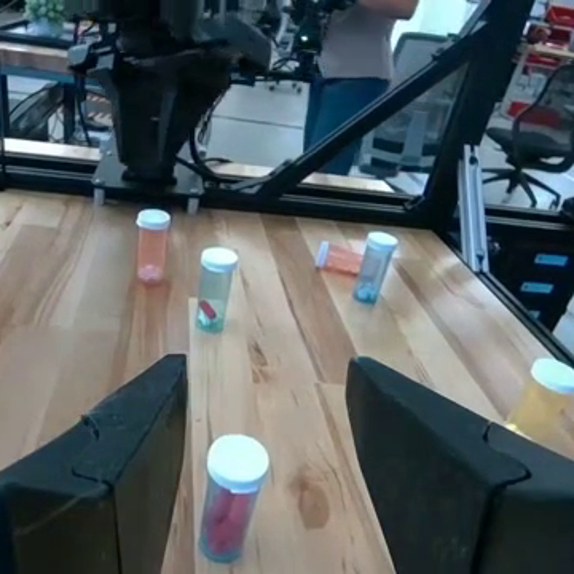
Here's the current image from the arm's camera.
- whats the distance to the pink bottle from the gripper fingers
Roughly is fine. Reply in plain English.
- Around 125 mm to the pink bottle.
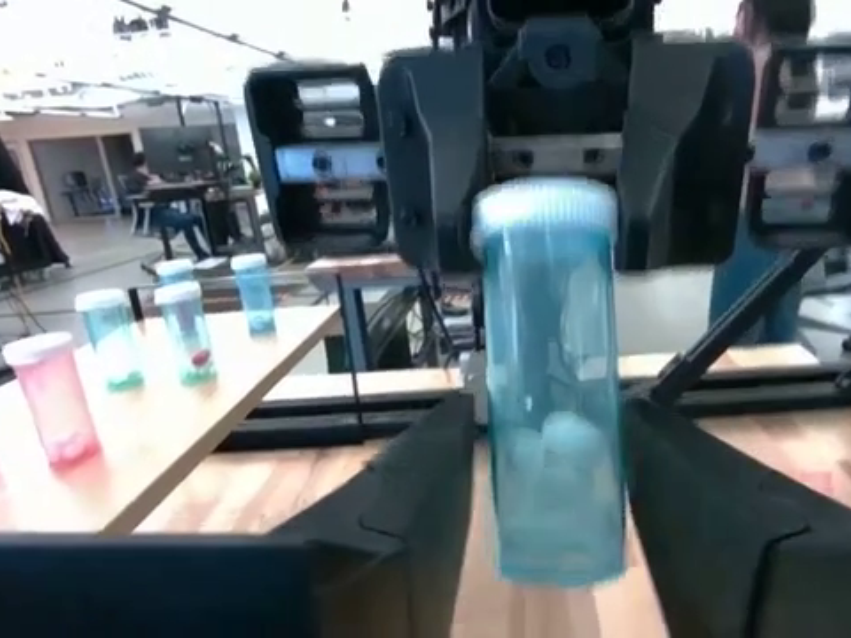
- whats the distance to the teal medicine bottle at 546,319 from the gripper fingers
Roughly is fine. Reply in plain English.
- Around 23 mm to the teal medicine bottle at 546,319.
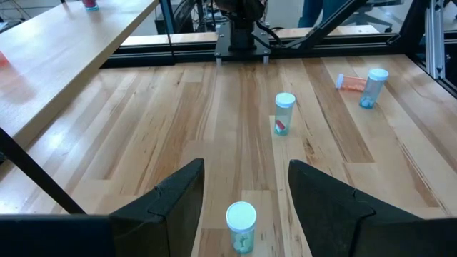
- whats the distance to the teal bottle from the gripper fingers
Roughly is fine. Reply in plain English.
- Around 102 mm to the teal bottle.
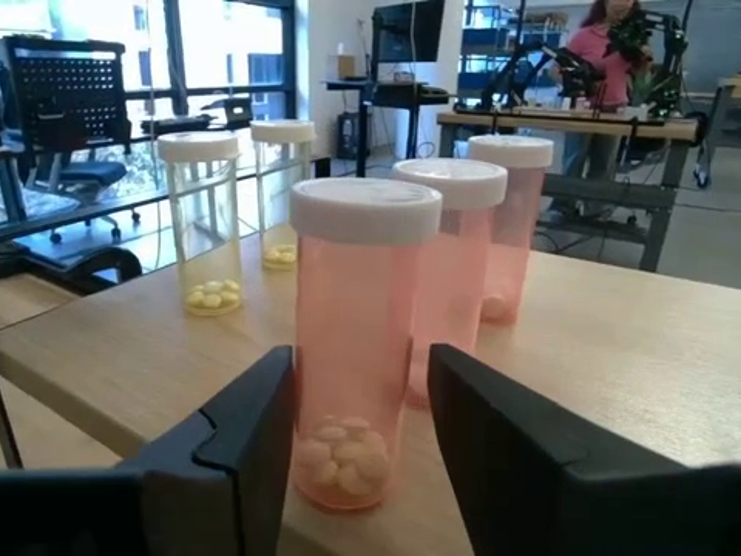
- whats the distance to the pink bottle at 355,363 from the gripper fingers
Roughly is fine. Reply in plain English.
- Around 21 mm to the pink bottle at 355,363.
